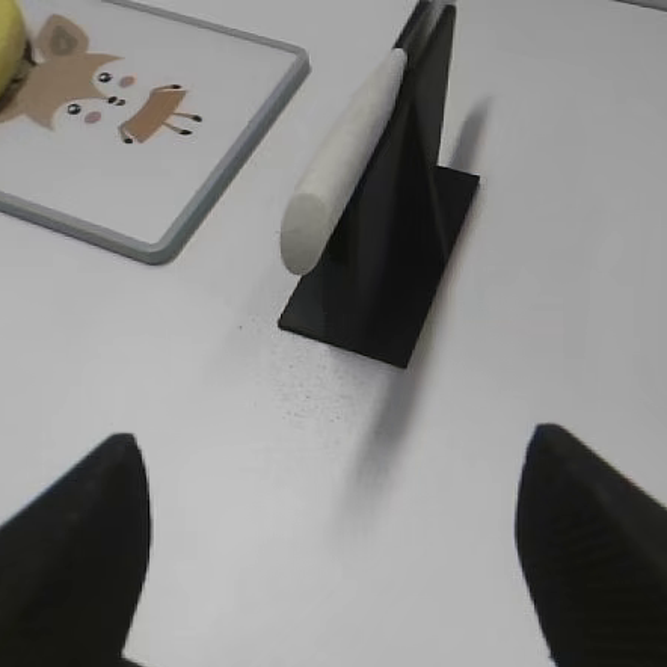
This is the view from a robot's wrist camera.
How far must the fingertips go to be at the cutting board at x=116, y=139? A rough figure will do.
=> 44 cm
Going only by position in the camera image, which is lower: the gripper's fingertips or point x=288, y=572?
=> point x=288, y=572
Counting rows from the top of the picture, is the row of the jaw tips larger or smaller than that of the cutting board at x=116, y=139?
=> larger
